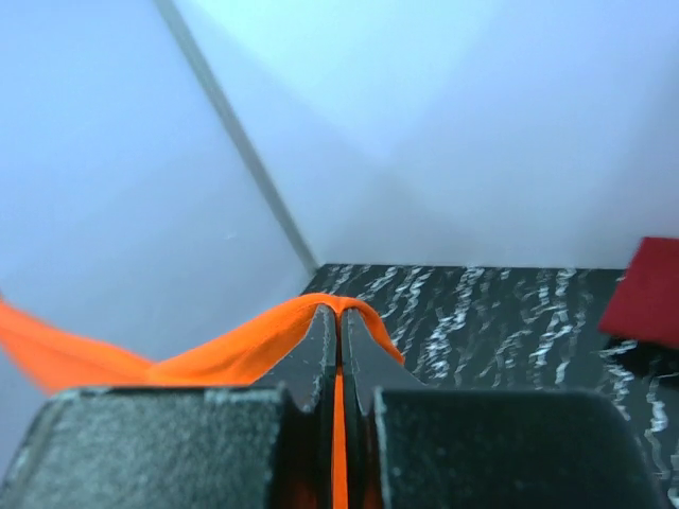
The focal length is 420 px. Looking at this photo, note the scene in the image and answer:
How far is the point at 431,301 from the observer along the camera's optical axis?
1.022 meters

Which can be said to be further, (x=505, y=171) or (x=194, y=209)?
(x=194, y=209)

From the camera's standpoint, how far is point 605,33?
61.1cm

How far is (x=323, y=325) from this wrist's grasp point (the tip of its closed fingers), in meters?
0.030

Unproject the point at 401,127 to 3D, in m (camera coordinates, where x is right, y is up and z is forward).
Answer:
(0.124, 0.281, 0.888)

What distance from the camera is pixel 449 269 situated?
3.582ft

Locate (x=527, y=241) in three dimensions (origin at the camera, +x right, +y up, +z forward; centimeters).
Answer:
(41.7, 4.0, 93.8)

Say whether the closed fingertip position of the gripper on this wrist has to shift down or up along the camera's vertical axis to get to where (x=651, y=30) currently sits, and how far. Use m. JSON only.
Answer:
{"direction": "up", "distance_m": 0.345}

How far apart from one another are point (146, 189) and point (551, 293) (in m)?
0.936

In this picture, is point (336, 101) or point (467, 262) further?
point (467, 262)

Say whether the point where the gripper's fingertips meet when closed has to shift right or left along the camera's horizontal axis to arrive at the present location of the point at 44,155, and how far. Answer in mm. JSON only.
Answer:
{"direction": "left", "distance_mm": 578}

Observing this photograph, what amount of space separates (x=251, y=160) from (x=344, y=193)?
284 millimetres

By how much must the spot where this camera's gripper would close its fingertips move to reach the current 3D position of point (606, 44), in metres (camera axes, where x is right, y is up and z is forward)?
(0.398, 0.344, 0.471)

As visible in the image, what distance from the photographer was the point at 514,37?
671 millimetres

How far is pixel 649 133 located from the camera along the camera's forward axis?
0.674 meters

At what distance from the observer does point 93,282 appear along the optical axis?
872 millimetres

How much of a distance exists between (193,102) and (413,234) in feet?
2.145

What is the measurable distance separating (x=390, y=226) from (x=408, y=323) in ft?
0.893

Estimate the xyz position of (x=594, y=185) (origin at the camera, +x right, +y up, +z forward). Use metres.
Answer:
(0.472, 0.140, 0.775)

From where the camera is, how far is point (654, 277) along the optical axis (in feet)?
2.353

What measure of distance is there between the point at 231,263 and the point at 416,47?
712 mm

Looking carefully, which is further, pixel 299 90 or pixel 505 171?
pixel 299 90

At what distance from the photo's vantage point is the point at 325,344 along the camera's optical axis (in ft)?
0.343

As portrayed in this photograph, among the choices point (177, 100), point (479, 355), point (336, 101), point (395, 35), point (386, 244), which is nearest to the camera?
point (395, 35)

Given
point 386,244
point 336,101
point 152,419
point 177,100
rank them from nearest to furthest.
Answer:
point 152,419 → point 336,101 → point 177,100 → point 386,244

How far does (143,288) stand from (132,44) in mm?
550

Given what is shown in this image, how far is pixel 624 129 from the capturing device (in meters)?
0.688
